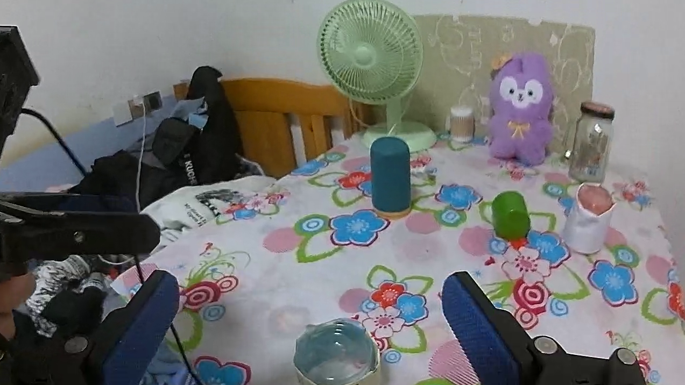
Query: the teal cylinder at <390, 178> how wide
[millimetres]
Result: 56 millimetres
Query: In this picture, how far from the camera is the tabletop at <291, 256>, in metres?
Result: 0.429 metres
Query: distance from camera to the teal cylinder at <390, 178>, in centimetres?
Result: 44.9 centimetres
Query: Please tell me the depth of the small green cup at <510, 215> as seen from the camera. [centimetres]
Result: 36.5 centimetres
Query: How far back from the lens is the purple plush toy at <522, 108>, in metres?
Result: 0.532 metres
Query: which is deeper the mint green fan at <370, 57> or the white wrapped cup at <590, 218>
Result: the mint green fan
